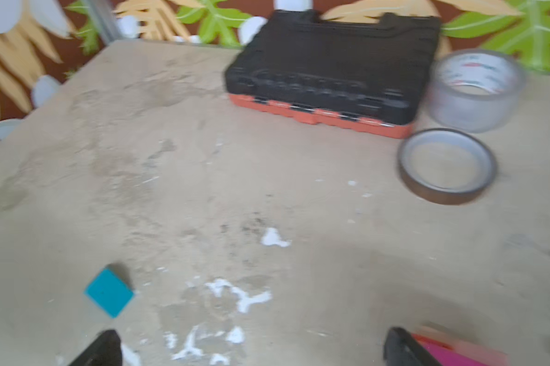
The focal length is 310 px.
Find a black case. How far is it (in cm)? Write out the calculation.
Location: (351, 69)
Opposite edges: (246, 45), (429, 73)
Apparent size = √((429 − 246)² + (73 − 45)²) = 185 px
Actual size ≈ 25.4 cm
Depth = focal length × actual size ÷ apparent size = 310 × 25.4 ÷ 185 = 42.6 cm
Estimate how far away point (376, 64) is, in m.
0.39
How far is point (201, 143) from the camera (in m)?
0.46
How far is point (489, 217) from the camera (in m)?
0.31
